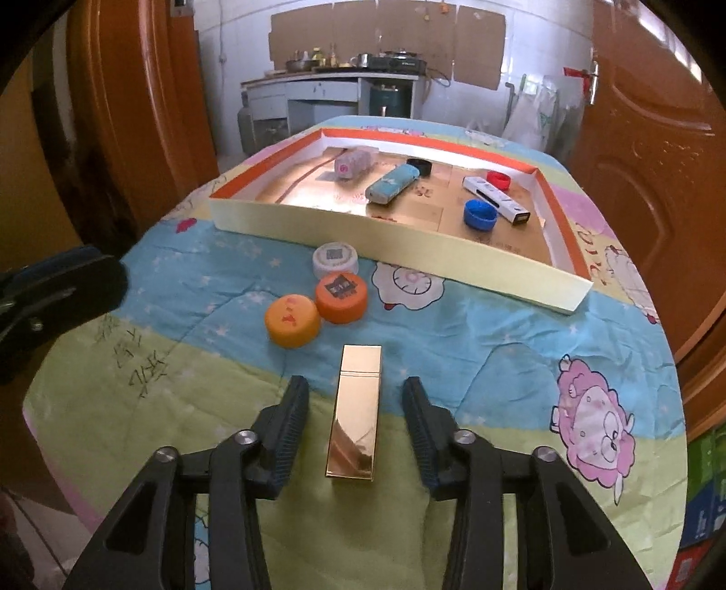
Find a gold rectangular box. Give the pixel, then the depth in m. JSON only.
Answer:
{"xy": [354, 422], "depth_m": 0.103}

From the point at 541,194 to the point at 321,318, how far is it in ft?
0.921

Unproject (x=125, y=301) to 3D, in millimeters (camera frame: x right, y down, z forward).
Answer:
(-184, -7, 166)

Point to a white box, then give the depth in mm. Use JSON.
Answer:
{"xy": [494, 199], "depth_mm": 232}

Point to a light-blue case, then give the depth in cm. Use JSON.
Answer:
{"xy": [390, 183], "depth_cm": 23.6}

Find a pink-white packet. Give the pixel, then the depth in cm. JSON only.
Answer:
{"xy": [351, 165], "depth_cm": 25.7}

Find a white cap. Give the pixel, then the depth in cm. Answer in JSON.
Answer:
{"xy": [335, 259], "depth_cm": 17.5}

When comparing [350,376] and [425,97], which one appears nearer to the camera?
[350,376]

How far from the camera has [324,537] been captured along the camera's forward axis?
0.085m

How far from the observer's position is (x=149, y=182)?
0.734ft

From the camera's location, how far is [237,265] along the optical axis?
19.0 cm

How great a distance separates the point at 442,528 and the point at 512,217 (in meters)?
0.245

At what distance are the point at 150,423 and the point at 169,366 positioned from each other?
37 mm

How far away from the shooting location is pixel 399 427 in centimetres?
11.7

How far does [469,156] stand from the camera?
29.6 centimetres

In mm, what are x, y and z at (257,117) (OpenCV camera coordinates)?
(-727, -1398, 1577)

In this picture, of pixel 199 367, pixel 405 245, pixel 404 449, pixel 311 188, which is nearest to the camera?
pixel 404 449

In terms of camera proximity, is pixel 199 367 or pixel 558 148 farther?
pixel 558 148

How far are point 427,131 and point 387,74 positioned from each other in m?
1.176

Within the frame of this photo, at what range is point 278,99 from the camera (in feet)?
4.679

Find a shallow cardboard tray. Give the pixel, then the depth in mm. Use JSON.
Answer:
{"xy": [408, 254], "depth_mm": 176}

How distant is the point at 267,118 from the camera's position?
1572mm

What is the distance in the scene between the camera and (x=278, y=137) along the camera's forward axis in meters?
1.742
